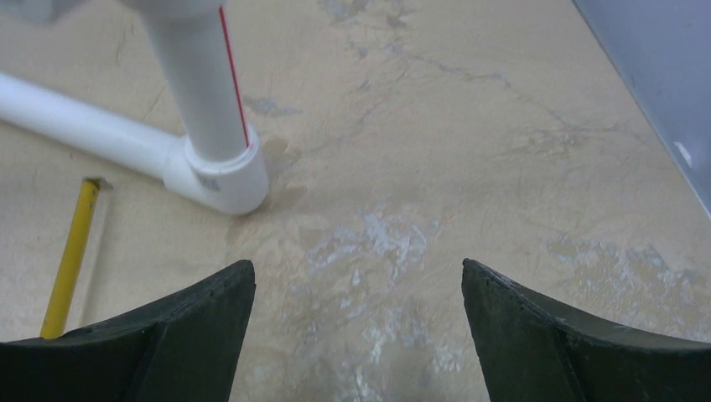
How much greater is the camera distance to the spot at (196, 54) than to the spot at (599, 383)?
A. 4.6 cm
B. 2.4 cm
A
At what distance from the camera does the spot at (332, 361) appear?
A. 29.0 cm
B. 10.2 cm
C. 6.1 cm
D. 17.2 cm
D
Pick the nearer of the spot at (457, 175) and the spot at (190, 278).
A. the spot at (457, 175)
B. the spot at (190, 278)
B
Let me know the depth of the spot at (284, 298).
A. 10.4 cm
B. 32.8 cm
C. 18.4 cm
C
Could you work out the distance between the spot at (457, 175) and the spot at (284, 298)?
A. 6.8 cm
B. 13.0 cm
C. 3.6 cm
B
